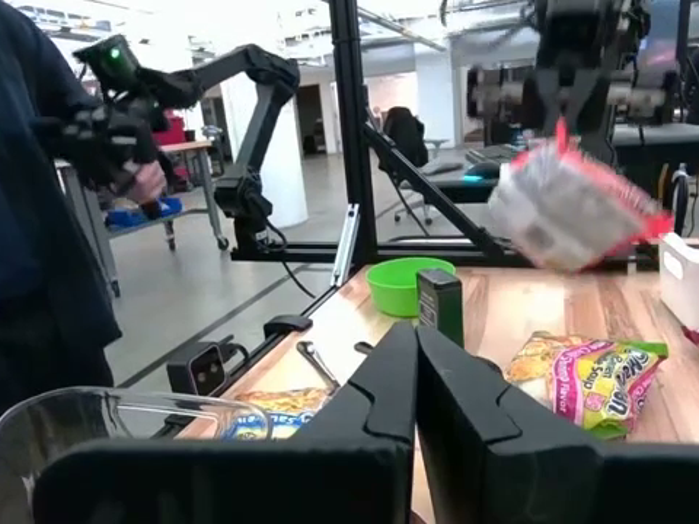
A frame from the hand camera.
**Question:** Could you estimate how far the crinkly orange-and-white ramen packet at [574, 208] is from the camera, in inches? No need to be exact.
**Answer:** Depth: 12 inches.

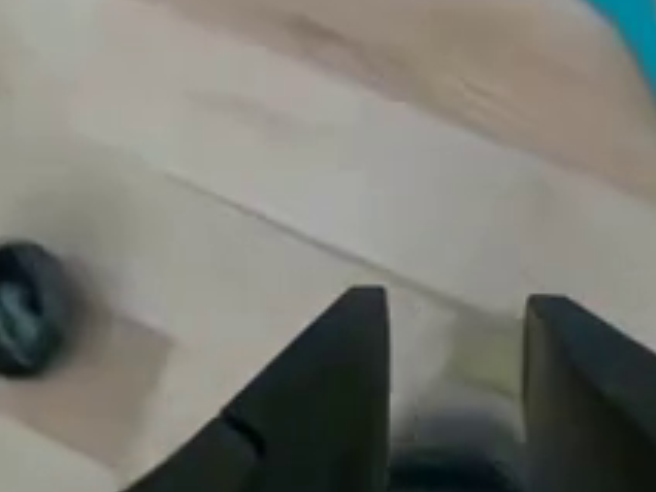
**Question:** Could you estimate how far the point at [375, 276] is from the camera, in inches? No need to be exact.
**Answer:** Depth: 11 inches.

